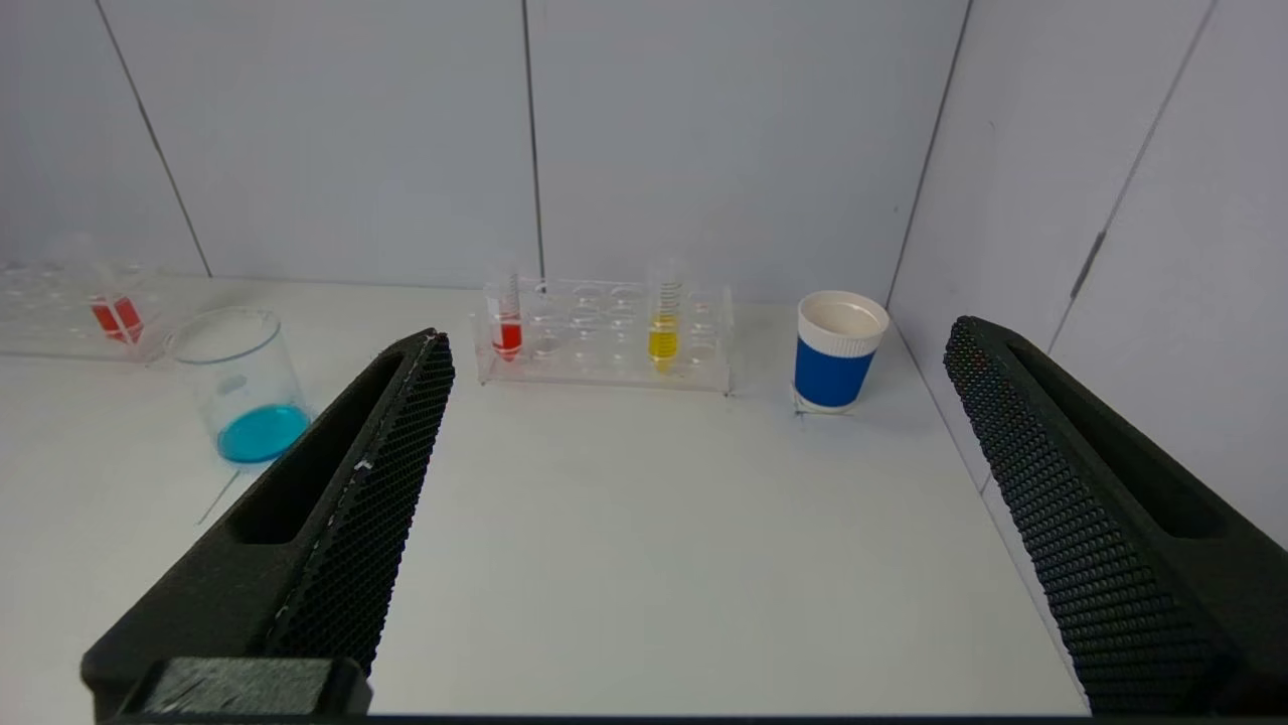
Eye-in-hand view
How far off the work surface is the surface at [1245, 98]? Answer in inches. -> roughly 12.3 in
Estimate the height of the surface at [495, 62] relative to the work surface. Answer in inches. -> roughly 9.6 in
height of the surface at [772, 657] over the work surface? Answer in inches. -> roughly 0.0 in
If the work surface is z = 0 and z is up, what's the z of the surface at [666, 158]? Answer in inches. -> roughly 6.3 in
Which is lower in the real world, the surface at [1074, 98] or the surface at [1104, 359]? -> the surface at [1104, 359]
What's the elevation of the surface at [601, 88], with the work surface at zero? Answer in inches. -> roughly 8.9 in
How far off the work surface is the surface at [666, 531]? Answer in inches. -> roughly 0.0 in
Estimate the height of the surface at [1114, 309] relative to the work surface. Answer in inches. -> roughly 7.6 in
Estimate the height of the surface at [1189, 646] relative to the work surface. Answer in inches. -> roughly 12.7 in
